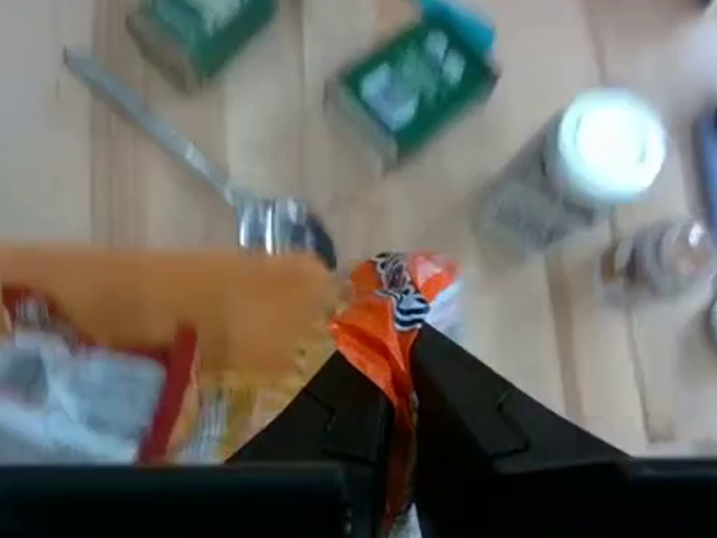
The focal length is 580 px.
Query: After spinning the image a full circle, would the white-lidded spice jar seen at x=587, y=164 lie right or left of centre?
Result: right
Query: Does moving the white-lidded spice jar seen at x=587, y=164 to the image centre require increasing its x-coordinate?
Result: no
